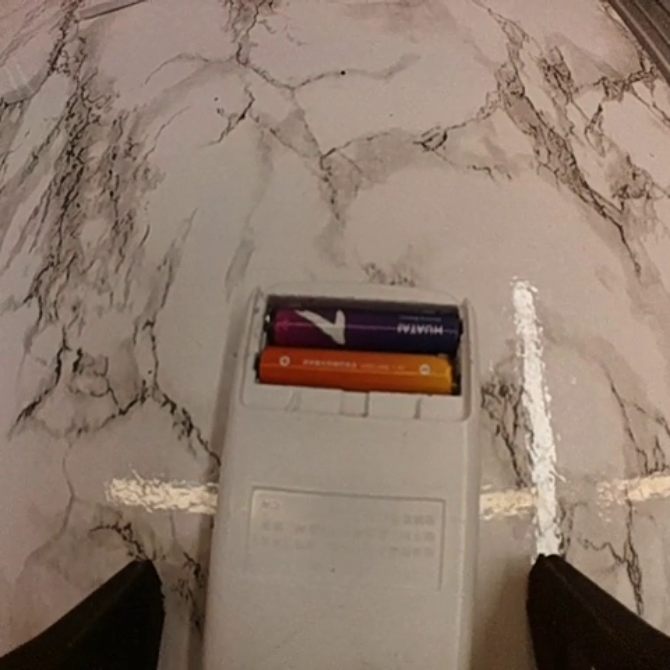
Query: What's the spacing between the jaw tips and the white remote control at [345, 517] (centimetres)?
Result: 2.0cm
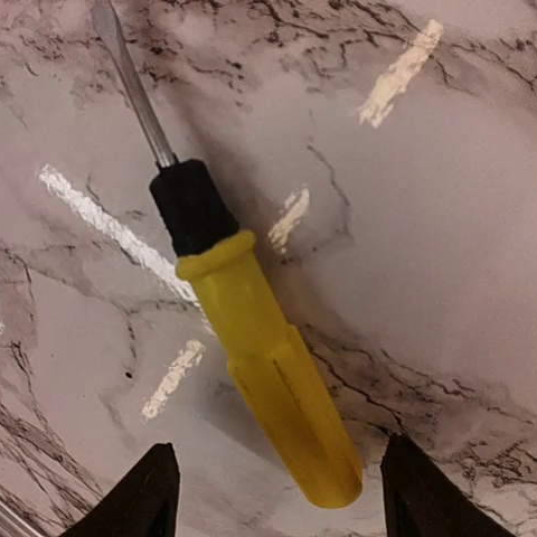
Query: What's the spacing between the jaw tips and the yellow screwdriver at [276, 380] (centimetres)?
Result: 3.0cm
